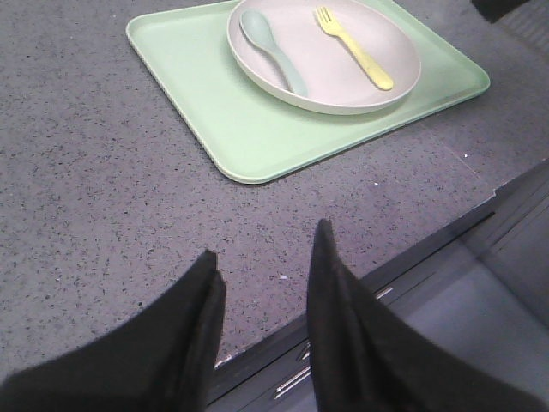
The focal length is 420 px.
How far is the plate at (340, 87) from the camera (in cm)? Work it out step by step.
Actual span ≈ 21.7 cm
Opposite edges: (234, 57), (419, 57)
Apparent span = 419 − 234 = 185 px
Distance from the camera = focal length × actual span / apparent span = 420 × 21.7 / 185 = 49.3 cm
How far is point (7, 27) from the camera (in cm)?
45.0
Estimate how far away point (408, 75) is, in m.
0.481
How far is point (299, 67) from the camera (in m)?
0.483
